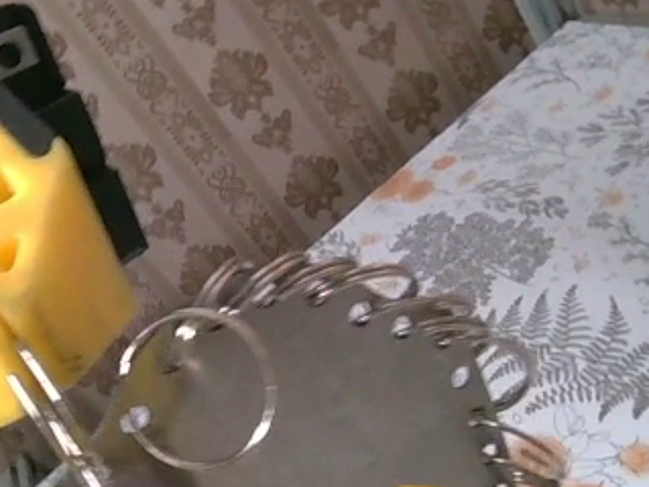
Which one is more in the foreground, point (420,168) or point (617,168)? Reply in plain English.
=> Comparing how far point (420,168) and point (617,168) are from the camera, the nearer is point (617,168).
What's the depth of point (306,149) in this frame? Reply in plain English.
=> The camera's distance to point (306,149) comes out to 825mm.
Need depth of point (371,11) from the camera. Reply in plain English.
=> In this image, the depth of point (371,11) is roughly 810mm.
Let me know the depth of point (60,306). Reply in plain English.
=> Point (60,306) has a depth from the camera of 111mm.
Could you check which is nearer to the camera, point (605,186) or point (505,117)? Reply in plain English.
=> Of point (605,186) and point (505,117), the camera is closer to point (605,186).
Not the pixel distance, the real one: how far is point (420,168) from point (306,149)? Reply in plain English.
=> The straight-line distance between point (420,168) and point (306,149) is 120mm.
